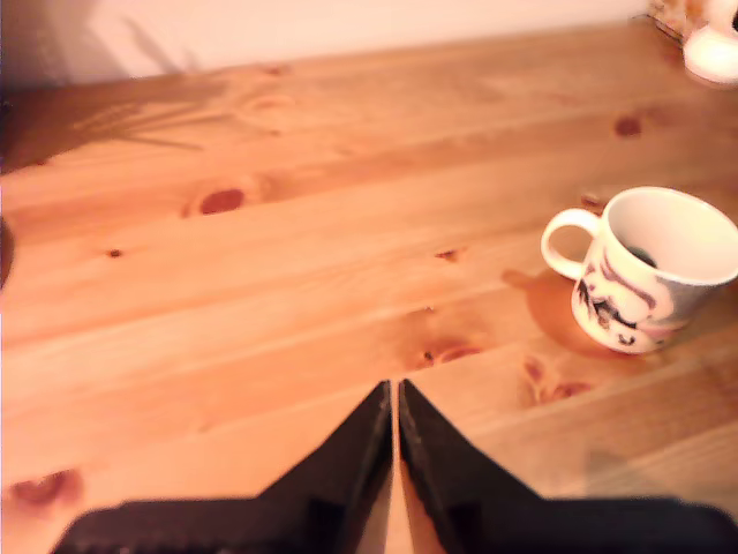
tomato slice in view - NO.
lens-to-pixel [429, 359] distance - 34.1 cm.
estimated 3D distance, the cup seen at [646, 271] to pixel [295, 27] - 44.5 cm.
